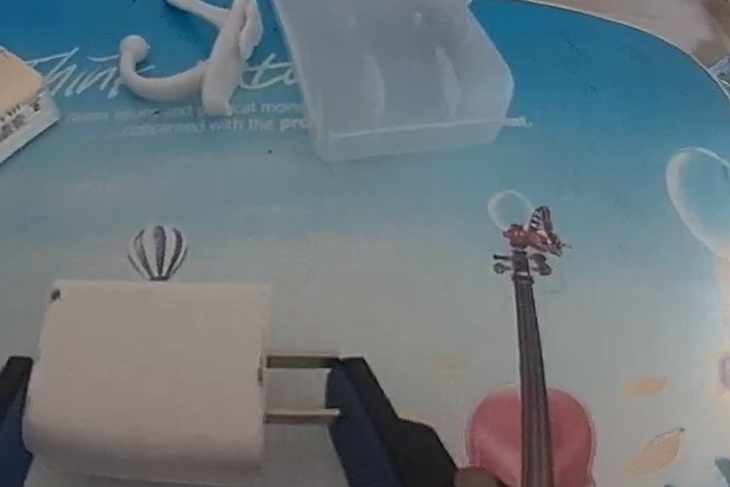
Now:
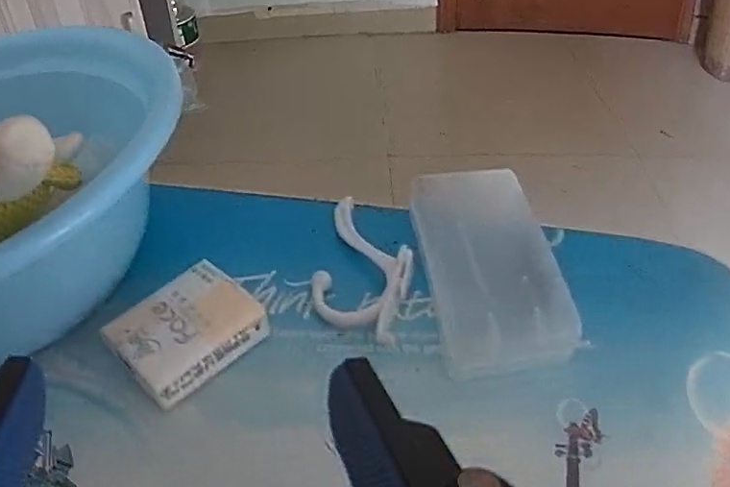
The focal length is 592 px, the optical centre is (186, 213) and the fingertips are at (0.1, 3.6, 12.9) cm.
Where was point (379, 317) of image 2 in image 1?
[205, 79]
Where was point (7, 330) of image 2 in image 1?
out of view
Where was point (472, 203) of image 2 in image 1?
out of view
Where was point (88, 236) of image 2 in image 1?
out of view
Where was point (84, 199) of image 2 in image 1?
out of view
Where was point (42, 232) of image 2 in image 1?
out of view
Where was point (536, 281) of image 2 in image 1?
[437, 25]
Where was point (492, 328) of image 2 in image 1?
[372, 80]
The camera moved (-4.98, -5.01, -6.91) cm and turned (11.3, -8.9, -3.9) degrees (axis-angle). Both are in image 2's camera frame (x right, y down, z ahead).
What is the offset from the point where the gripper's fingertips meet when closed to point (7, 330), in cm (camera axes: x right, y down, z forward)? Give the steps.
In image 1: out of view, so can't triangulate
Depth by eye ≈ 25.0 cm
Right of the camera ≈ -7.9 cm
Down from the camera ≈ 5.2 cm
From the fingertips = (right, down, depth) - fingertips = (-7.9, 5.2, 25.0) - (0.1, 3.6, 12.9) = (-8.0, 1.6, 12.1) cm
Between the fingers? no
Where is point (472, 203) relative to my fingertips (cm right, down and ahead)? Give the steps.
In image 1: out of view, so can't triangulate
Depth by eye ≈ 26.7 cm
Right of the camera ≈ 14.1 cm
Down from the camera ≈ -0.5 cm
From the fingertips = (right, down, depth) - fingertips = (14.1, -0.5, 26.7) - (0.1, 3.6, 12.9) = (14.0, -4.1, 13.8) cm
Between the fingers? no
